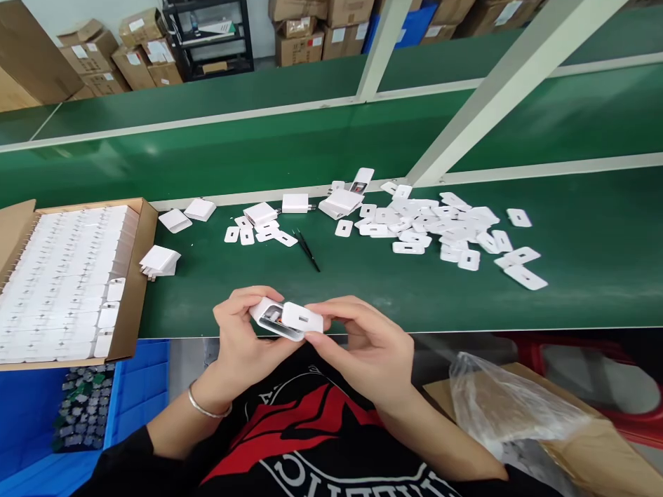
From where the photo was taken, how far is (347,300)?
0.229 metres

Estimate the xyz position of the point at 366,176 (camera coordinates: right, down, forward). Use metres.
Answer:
(0.061, -0.187, 0.487)

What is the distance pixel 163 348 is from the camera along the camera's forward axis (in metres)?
0.815

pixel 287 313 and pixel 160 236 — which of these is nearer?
pixel 287 313

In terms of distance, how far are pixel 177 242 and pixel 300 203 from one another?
27.6cm

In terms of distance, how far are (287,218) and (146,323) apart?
0.374 m

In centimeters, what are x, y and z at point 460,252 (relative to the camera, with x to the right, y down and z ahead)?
(20.2, 1.0, 47.6)

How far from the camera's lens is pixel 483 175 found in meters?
0.592

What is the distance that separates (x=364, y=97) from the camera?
70.7 centimetres

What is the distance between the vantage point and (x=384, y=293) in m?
0.416

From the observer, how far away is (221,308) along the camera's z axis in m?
0.183

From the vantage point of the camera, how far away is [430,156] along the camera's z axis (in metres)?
0.481

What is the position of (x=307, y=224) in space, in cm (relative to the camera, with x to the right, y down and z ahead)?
(-4.8, -6.4, 46.3)

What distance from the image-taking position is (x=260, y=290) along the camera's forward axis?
0.224 meters

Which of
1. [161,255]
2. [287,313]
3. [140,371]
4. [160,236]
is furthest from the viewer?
[140,371]

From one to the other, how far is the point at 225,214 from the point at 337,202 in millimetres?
230

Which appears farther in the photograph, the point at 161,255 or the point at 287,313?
the point at 161,255

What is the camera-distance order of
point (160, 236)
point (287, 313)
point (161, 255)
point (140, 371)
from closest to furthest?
point (287, 313) < point (161, 255) < point (160, 236) < point (140, 371)

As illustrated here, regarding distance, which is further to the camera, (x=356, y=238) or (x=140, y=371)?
(x=140, y=371)

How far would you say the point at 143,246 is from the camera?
0.332m

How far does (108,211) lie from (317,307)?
478 millimetres

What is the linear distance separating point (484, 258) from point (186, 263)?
52.3 cm

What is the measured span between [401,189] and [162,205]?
52.6 centimetres
